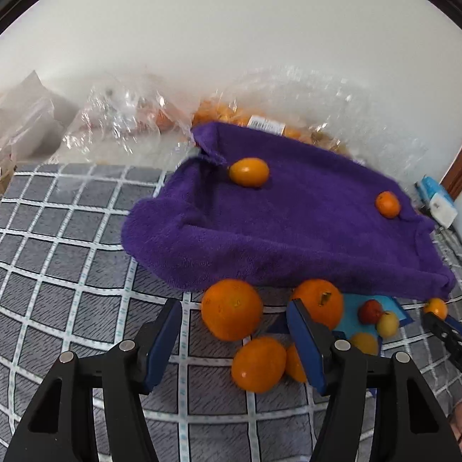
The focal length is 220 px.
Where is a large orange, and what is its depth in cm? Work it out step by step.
Pixel: (231, 309)
Endpoints: (200, 310), (263, 310)
Span in the image = 263 - 200 = 63 px
Physical span: about 3.8 cm
Distance = focal length * physical span / span in the image = 220 * 3.8 / 63 = 13.3 cm
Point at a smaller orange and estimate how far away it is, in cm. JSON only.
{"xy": [258, 359], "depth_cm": 11.0}
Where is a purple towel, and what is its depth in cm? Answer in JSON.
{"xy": [291, 231], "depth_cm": 20.2}
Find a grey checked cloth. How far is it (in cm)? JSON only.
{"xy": [53, 269], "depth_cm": 13.2}
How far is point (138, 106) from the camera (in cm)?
22.3
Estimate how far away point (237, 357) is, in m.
0.11
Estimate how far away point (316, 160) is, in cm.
28.6
